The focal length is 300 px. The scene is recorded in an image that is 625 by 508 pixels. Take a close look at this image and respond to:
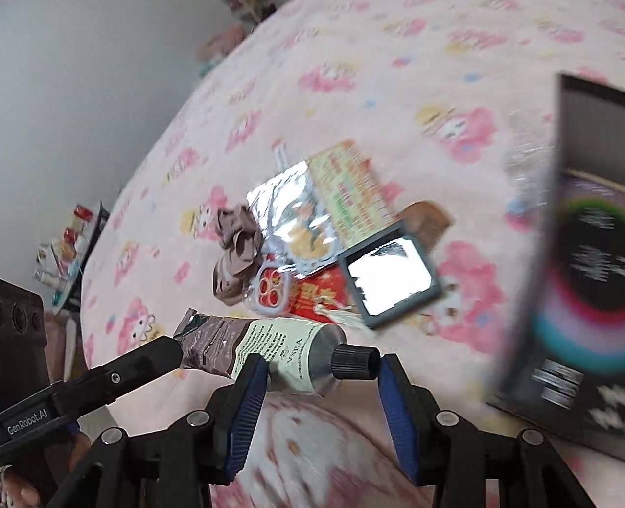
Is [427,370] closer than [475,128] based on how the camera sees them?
Yes

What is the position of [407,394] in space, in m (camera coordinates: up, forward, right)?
(-0.044, 0.084, 0.030)

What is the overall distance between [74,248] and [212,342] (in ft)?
5.354

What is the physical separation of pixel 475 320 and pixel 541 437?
154mm

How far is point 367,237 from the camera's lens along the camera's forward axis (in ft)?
0.880

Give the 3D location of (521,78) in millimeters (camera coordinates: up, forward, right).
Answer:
(225, 258, 252)

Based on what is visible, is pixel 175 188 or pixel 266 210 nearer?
pixel 266 210

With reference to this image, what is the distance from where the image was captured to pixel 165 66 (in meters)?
1.598

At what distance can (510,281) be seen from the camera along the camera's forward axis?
0.195 metres

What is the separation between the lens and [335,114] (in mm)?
367

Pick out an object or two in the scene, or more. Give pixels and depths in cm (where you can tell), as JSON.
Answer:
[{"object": "red packet", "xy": [316, 295], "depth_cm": 27.9}, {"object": "small square mirror", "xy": [389, 276]}, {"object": "dark container", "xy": [619, 290]}, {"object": "brown scrunched cloth", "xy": [235, 251], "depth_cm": 32.4}, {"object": "black cap", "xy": [355, 361], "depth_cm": 10.8}]

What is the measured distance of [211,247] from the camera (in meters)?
0.385

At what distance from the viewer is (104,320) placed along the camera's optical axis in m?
0.423

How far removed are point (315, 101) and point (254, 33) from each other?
760 millimetres

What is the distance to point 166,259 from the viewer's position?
1.385 feet

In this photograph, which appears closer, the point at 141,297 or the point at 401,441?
the point at 401,441

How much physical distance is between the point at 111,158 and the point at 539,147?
208.9cm

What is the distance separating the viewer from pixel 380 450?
0.602 ft
